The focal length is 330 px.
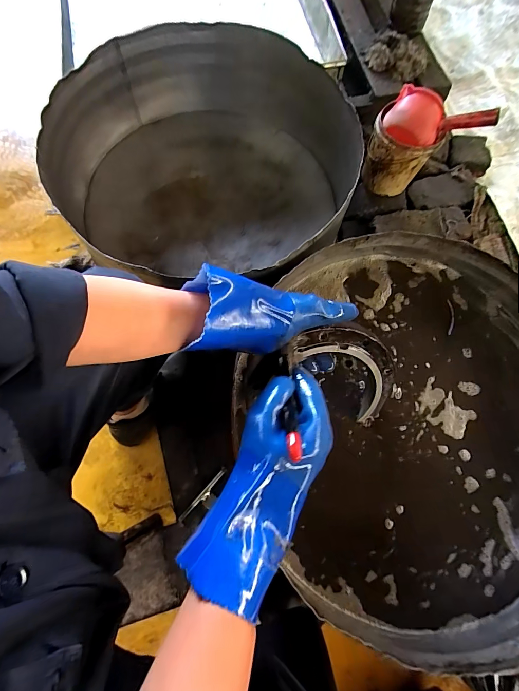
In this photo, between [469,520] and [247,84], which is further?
[247,84]

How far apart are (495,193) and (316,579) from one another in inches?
45.53

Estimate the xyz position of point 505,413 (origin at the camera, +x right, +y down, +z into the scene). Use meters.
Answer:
(0.401, 0.111, 0.543)

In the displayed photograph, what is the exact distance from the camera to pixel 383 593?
0.461m

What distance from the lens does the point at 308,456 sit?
1.074 feet

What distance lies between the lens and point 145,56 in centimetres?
71.2

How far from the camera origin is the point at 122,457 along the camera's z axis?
2.582ft

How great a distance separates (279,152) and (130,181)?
0.375 meters

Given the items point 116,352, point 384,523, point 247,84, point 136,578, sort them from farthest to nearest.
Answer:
point 247,84 → point 136,578 → point 384,523 → point 116,352

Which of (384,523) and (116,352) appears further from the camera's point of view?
(384,523)

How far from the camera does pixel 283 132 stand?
33.49 inches

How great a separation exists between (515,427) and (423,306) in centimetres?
24.3

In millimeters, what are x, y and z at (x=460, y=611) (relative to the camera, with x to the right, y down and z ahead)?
(278, 368, 460)

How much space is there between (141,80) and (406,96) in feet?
2.026

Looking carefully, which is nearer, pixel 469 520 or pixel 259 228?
pixel 469 520

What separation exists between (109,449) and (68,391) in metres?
0.499

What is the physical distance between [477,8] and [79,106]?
154.8 centimetres

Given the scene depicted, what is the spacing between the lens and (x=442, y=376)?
0.563 m

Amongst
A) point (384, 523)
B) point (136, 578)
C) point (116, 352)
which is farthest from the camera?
point (136, 578)

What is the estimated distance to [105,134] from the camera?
78.4 cm

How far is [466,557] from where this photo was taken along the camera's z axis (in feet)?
1.571

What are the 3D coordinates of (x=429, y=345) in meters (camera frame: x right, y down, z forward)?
(0.295, 0.000, 0.578)

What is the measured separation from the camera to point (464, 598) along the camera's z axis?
466mm
